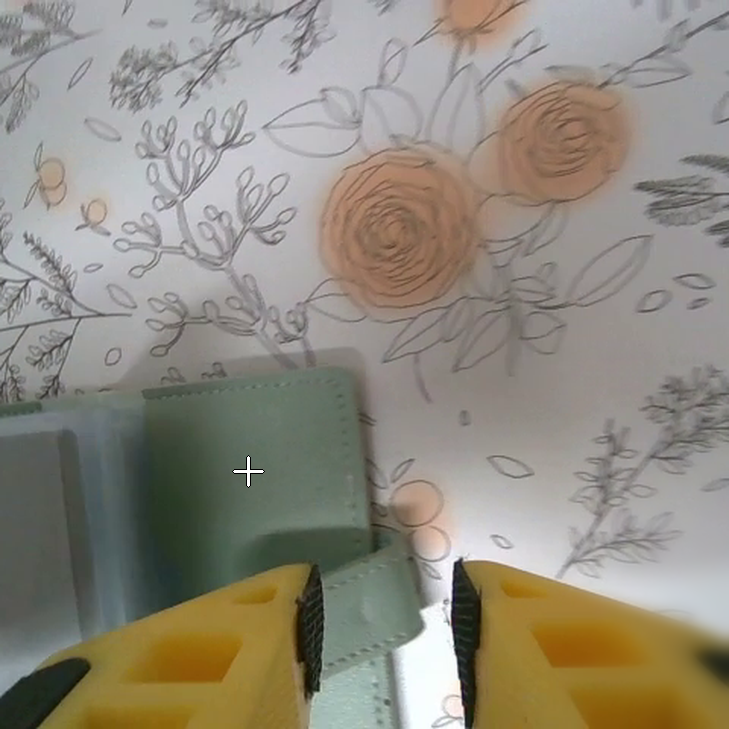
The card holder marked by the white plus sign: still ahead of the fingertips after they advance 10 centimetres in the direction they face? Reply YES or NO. NO
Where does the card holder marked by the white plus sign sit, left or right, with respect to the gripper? My answer: left.
